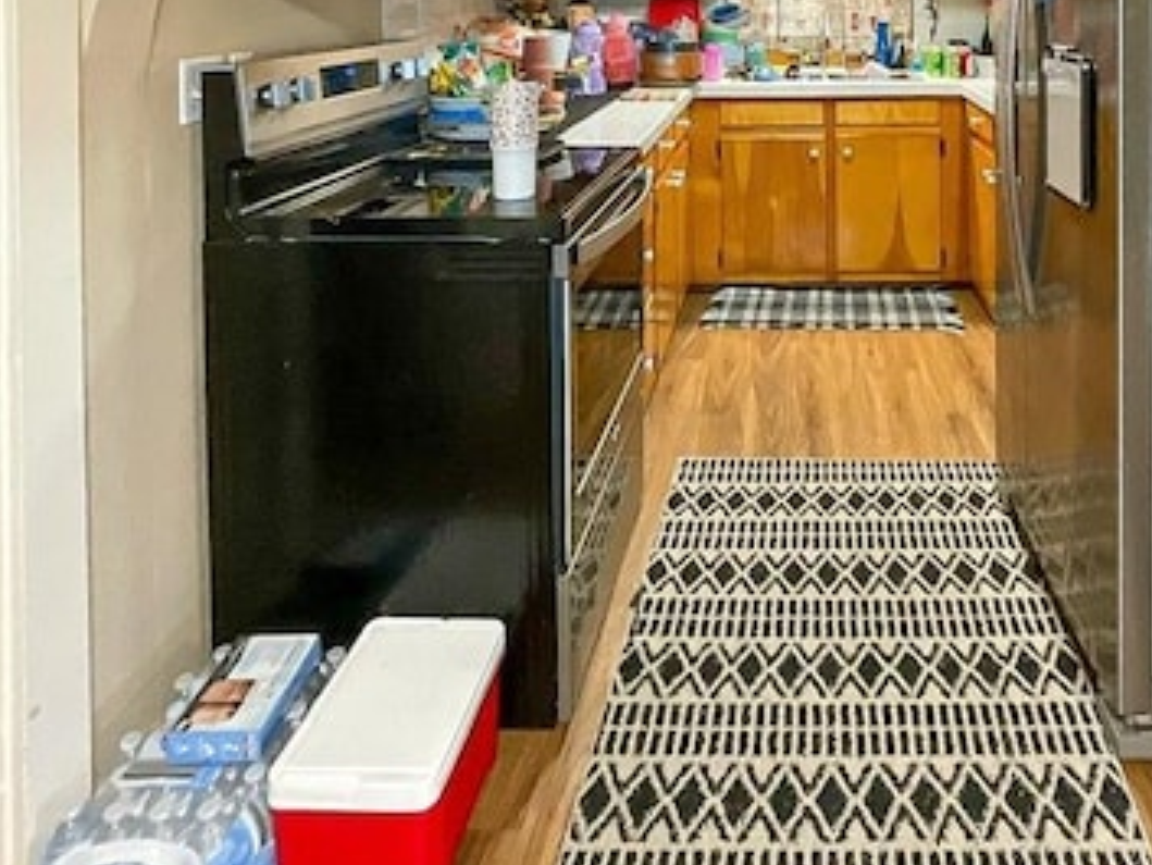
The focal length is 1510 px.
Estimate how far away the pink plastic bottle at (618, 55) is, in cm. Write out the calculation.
Endpoints: (616, 12), (622, 89)
True span: about 31.1 cm
Span in pixels = sqrt((622 - 616)^2 + (89 - 12)^2) = 77 px
Distance = focal length * true span / span in pixels = 1510 * 31.1 / 77 = 609.9 cm
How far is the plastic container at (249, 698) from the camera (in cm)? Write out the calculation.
Endpoints: (299, 633), (195, 765)
True span: about 24.2 cm
Span in pixels = sqrt((299 - 195)^2 + (765 - 633)^2) = 168 px
Distance = focal length * true span / span in pixels = 1510 * 24.2 / 168 = 217.5 cm
